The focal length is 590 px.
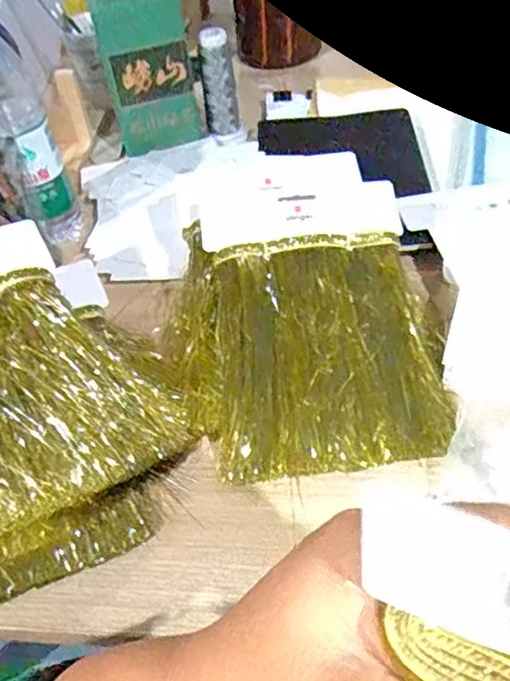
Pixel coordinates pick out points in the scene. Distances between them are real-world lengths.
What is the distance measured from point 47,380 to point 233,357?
135mm

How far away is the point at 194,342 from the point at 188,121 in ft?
1.29

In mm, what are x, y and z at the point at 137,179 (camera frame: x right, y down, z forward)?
(-133, -182, 676)

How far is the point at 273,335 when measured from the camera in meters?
0.44

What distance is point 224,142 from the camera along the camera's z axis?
0.74m

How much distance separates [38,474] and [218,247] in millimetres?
221

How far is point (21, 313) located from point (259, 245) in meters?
0.19

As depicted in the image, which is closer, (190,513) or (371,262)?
(190,513)

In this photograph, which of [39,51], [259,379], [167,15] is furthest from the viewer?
[39,51]

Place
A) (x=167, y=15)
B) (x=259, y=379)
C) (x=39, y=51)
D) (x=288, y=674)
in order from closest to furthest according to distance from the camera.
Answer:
(x=288, y=674) < (x=259, y=379) < (x=167, y=15) < (x=39, y=51)

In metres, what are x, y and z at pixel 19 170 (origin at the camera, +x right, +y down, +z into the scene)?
(-0.216, -0.156, 0.544)

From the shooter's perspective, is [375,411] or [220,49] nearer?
[375,411]

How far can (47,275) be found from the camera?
0.46 meters

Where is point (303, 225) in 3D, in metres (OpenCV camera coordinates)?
(0.040, -0.094, 0.490)

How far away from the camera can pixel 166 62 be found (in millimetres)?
664

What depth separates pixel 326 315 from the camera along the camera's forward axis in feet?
1.46

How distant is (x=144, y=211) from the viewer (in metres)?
0.63

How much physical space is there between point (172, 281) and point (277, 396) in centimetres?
20.0

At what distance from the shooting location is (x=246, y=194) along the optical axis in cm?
51.3

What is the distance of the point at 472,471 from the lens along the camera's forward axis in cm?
38.7

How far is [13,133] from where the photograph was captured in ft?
1.78

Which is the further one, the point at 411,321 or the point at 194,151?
the point at 194,151

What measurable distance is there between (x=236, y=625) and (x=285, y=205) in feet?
1.24
